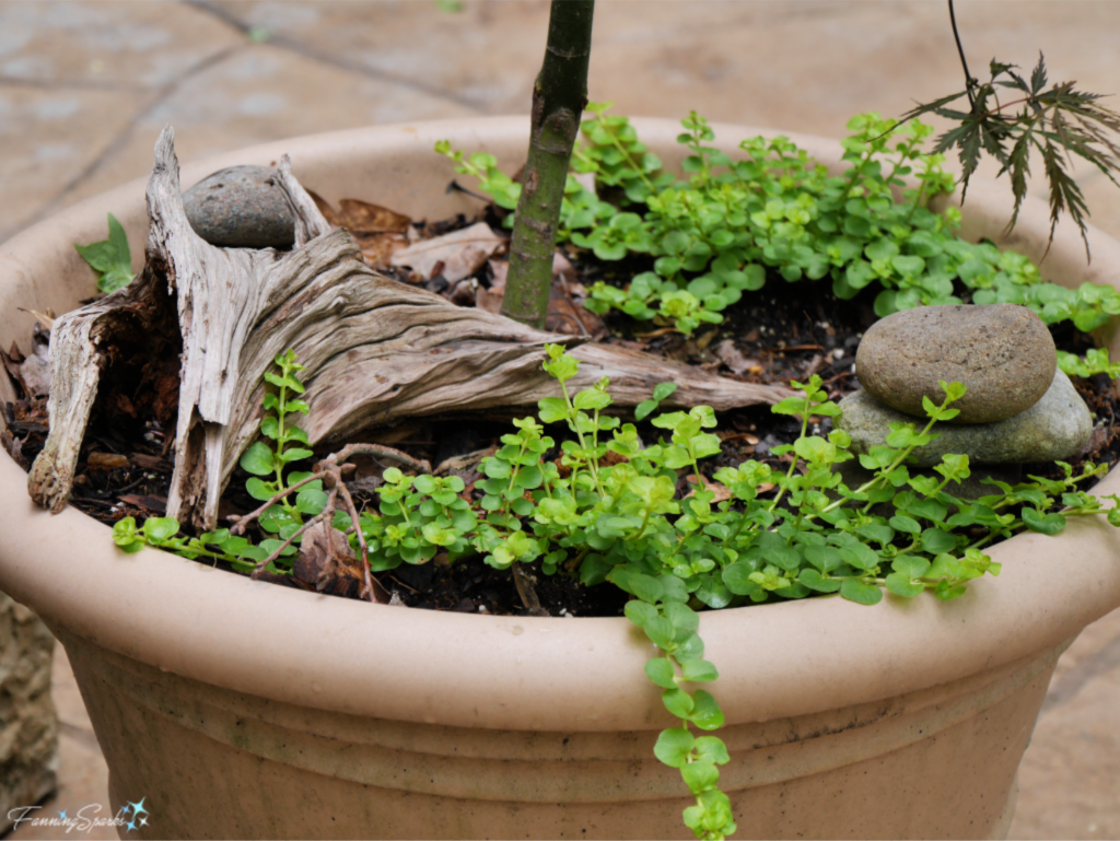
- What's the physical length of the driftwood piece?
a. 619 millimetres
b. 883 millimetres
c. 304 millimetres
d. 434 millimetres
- c.
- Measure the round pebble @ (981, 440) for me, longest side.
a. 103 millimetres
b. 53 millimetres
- a.
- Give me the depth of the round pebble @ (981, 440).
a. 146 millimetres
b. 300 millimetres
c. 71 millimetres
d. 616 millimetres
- d.
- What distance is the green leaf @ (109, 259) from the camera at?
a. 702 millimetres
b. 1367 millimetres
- a.
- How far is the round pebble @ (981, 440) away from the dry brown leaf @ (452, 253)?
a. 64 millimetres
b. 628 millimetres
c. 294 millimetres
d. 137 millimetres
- c.
